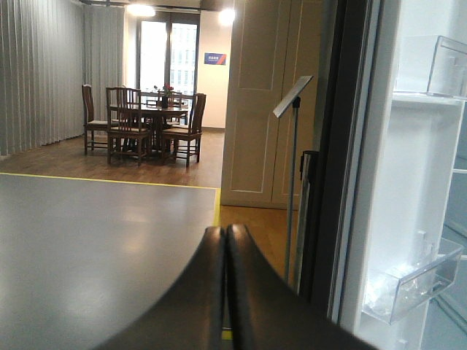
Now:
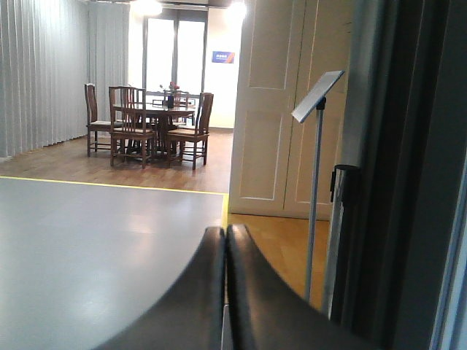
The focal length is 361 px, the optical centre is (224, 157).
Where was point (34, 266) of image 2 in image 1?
[44, 250]
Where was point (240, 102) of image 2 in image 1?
[230, 102]
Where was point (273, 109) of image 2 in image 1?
[261, 109]
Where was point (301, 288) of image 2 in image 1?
[283, 268]
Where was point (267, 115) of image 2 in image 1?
[255, 114]
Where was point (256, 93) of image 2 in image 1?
[245, 94]
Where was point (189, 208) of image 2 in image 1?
[183, 201]
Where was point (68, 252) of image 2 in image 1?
[73, 239]
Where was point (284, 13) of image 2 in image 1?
[270, 20]
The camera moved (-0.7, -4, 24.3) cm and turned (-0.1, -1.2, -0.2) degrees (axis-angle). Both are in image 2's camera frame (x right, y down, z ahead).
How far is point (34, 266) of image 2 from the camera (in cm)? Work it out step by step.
In image 1: (44, 250)
Lens distortion: small
Without the rotation = (44, 250) rotated by (0.1, 1.2, 0.2) degrees = (53, 248)
Parallax in x = 53 - 34 = 19 px
Pixels from centre = 53 - 224 = -171 px
Depth = (focal length × move right - pixels from centre × move ahead) / parallax = (361 × (-0.7) - (-171) × 24.3) / 19 = (-252.7 - (-4155.3)) / 19 = 3902.6 / 19 = 205.4 cm
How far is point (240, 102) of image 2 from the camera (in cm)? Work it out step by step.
In image 1: (230, 102)
Lens distortion: small
Without the rotation = (230, 102) rotated by (0.1, 1.2, 0.2) degrees = (238, 101)
Parallax in x = 238 - 240 = -2 px, too small to triangulate
Depth ≈ 309.9 cm
